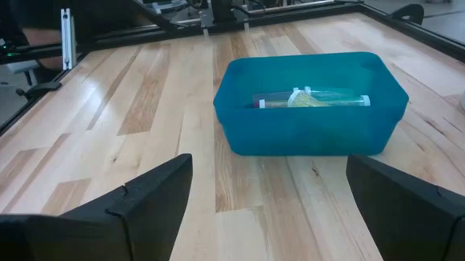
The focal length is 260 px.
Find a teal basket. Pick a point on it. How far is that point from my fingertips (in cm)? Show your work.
Where the fingertips would meet: at (270, 162), depth ≈ 10.9 cm
Teal basket: at (345, 130), depth ≈ 24.9 cm
Ahead = object depth - fingertip depth = 24.9 - 10.9 = 14.0 cm
Right of the fingertips ≈ 8.5 cm
Down from the fingertips ≈ -0.7 cm
Total distance = √(ahead² + right² + down²) = √(14.0² + 8.5² + (-0.7)²) = 16.4 cm
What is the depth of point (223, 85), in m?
0.301
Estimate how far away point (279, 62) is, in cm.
33.6
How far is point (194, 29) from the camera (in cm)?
67.0
